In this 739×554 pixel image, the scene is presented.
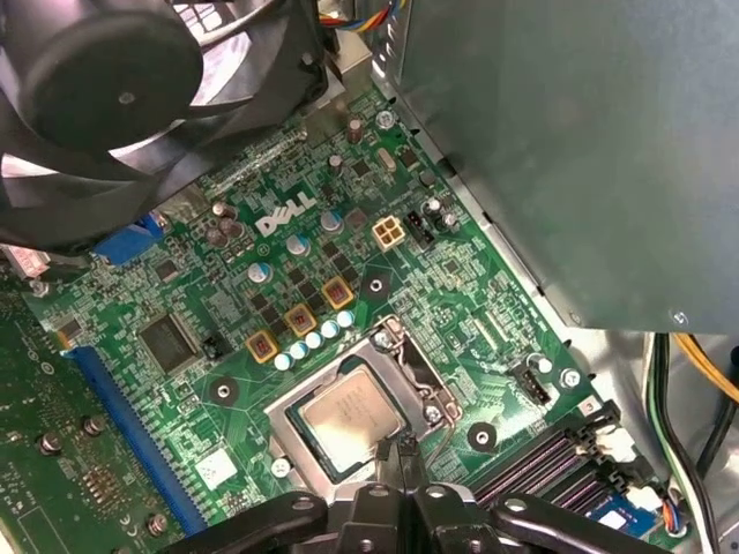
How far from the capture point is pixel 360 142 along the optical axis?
19.6 centimetres

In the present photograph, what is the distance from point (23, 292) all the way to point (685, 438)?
0.279 meters

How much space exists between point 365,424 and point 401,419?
14 mm

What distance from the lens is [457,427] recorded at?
0.610ft

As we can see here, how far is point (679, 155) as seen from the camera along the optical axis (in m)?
0.091

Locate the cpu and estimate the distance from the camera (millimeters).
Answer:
(348, 414), 180 millimeters

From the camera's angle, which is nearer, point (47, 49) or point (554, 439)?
point (47, 49)

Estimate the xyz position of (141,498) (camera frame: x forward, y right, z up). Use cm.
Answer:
(15.9, -8.0, -7.6)

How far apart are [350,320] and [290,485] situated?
0.070m

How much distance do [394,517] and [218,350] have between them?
11.3 cm

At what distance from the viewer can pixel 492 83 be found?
13.5 centimetres

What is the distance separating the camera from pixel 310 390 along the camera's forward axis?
18.2 cm

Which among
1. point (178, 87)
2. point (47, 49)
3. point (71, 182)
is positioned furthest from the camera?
point (71, 182)

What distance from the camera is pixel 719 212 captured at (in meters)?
0.091

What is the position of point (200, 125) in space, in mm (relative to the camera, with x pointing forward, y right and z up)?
(138, -52, 48)

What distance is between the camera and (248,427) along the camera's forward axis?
0.606 ft

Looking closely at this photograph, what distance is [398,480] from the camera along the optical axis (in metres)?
0.128

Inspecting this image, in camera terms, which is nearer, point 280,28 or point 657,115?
point 657,115
